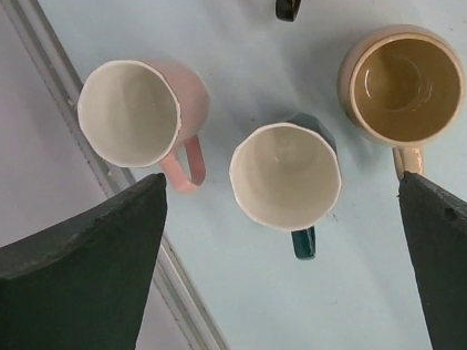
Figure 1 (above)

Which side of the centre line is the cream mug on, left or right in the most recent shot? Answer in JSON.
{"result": "right"}

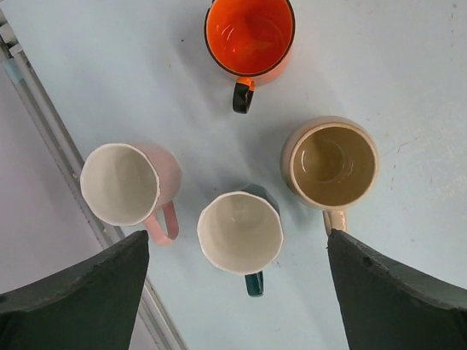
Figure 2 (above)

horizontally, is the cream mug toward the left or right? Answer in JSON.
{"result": "right"}

